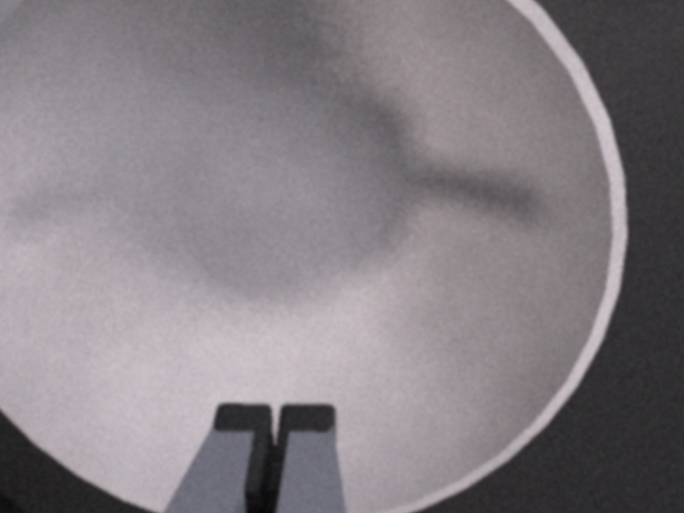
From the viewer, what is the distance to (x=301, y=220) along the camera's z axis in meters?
0.215

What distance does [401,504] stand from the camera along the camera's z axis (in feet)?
0.667

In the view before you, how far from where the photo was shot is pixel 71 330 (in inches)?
8.08

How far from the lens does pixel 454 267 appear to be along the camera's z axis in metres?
0.215

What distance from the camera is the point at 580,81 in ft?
0.513

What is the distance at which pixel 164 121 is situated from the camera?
0.663ft

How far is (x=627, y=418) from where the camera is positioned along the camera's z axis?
25.1 centimetres

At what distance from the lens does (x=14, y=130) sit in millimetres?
178

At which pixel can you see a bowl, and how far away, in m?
[273, 197], 0.212 m
